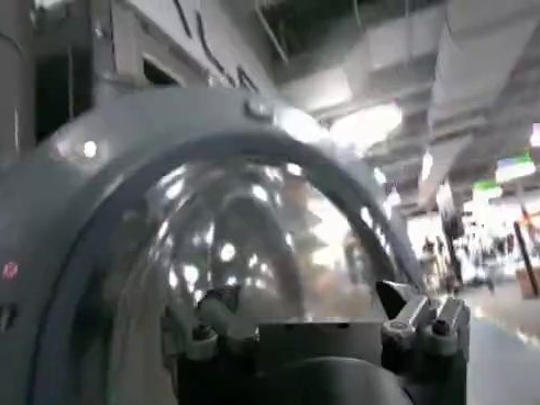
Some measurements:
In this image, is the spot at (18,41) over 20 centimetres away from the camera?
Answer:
Yes.
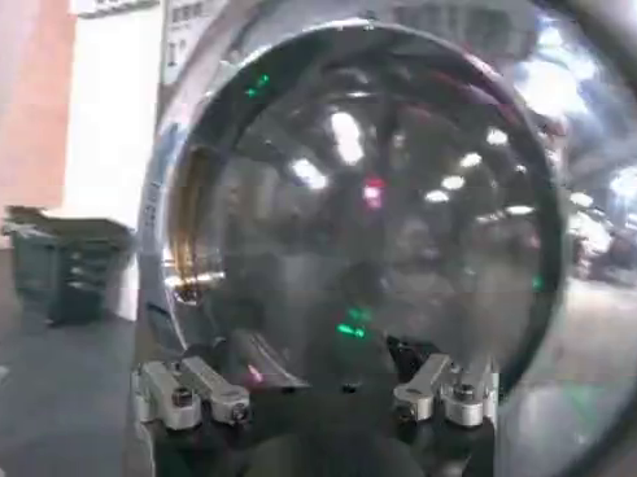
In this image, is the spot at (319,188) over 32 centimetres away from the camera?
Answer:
Yes.
